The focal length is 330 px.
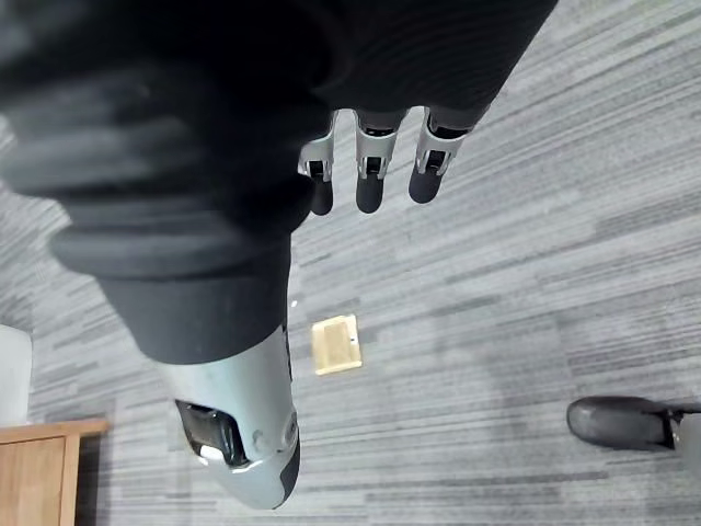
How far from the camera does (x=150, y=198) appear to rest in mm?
44

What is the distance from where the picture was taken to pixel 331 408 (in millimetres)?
712

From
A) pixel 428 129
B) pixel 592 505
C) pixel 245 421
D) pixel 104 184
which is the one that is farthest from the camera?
pixel 592 505

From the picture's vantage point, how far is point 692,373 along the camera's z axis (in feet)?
1.53

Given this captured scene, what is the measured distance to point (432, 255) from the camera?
0.68 metres

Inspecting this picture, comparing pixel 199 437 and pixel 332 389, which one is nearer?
pixel 199 437

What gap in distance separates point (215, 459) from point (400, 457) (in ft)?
2.13

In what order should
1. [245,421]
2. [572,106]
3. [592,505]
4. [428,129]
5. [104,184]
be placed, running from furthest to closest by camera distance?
1. [572,106]
2. [592,505]
3. [428,129]
4. [245,421]
5. [104,184]

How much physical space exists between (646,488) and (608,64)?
27.89 inches

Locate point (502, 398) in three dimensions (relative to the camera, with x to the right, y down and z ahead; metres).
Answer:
(0.275, 0.212, 0.568)

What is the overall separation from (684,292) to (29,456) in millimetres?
1448

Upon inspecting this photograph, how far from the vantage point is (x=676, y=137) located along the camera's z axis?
530mm

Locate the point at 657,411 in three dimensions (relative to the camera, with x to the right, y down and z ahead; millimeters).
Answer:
(441, 192, 456)

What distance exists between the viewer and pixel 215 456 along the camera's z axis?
6.6cm

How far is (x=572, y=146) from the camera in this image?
60.1cm

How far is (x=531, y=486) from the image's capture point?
1.725ft

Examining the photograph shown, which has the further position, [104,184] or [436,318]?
[436,318]

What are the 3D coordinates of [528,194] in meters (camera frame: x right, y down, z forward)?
(0.348, -0.148, 0.618)

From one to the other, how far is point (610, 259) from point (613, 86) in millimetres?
322

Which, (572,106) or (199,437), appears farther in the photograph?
(572,106)

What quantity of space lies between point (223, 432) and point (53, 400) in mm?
1740

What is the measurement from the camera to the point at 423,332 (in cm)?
65.2

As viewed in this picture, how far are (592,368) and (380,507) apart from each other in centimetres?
44.3
